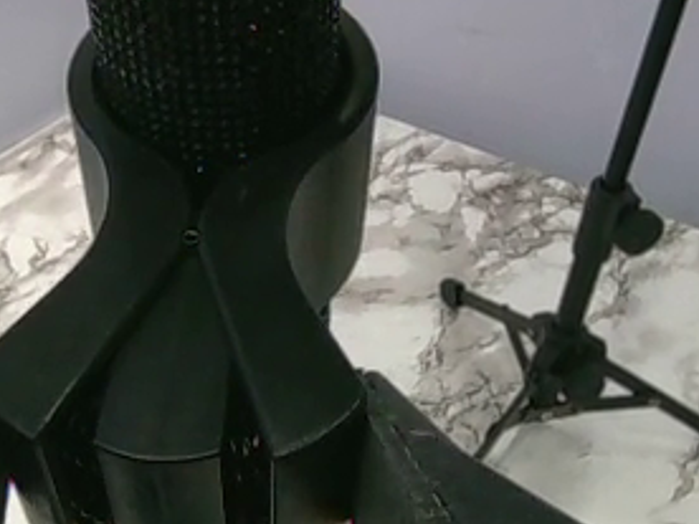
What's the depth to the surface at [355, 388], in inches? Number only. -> 4.7
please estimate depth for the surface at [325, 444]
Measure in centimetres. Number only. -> 11.7
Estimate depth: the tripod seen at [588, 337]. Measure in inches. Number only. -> 20.2
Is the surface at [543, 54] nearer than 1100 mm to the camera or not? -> yes
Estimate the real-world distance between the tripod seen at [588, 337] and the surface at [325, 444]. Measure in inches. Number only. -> 16.4
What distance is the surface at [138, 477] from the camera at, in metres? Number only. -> 0.120
